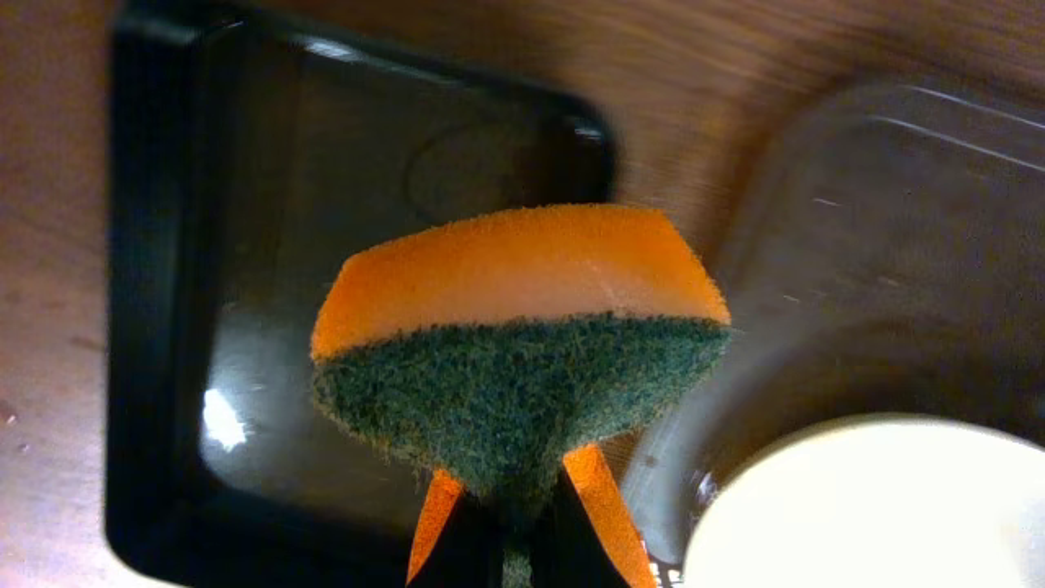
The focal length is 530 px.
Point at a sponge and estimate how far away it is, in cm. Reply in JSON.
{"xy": [520, 327], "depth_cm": 6.1}
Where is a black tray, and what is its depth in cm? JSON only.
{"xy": [311, 141], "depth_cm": 23.1}
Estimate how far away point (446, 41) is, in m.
0.217
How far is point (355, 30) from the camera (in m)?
0.217
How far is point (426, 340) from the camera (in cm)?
6.2
